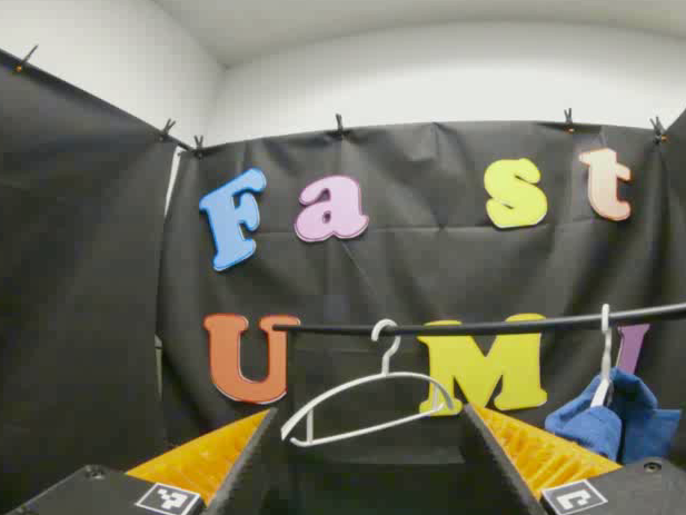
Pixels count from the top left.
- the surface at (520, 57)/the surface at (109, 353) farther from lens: surface at (520, 57)
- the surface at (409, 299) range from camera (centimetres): 80.8
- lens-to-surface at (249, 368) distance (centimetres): 81.8
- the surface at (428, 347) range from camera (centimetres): 75.6
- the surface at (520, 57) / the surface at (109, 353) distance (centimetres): 193.7
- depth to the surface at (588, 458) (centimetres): 7.5
